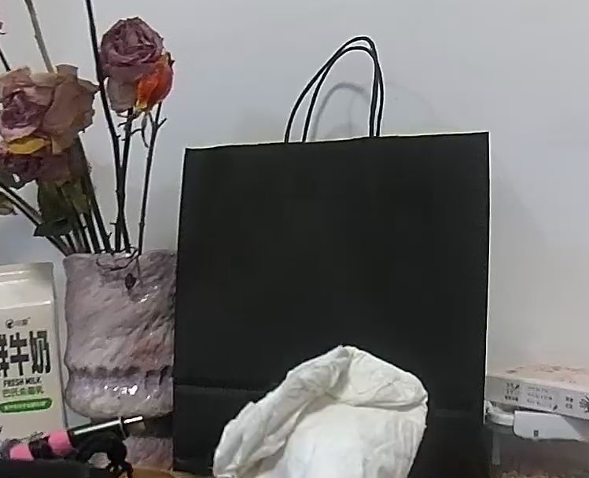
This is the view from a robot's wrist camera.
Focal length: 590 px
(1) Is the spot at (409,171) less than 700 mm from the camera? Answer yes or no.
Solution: Yes.
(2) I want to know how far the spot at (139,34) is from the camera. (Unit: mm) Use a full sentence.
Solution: The distance from the camera to the spot at (139,34) is 424 mm.
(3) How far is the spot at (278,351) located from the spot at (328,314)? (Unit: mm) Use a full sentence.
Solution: The segment joining the spot at (278,351) and the spot at (328,314) has a length of 49 mm.
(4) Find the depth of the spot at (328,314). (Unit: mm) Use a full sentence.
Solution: In camera coordinates, the spot at (328,314) has a depth of 437 mm.
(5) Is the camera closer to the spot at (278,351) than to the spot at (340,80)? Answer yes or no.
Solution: Yes.
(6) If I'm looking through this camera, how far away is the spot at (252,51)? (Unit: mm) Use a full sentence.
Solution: Looking through the camera, the spot at (252,51) is about 592 mm away.
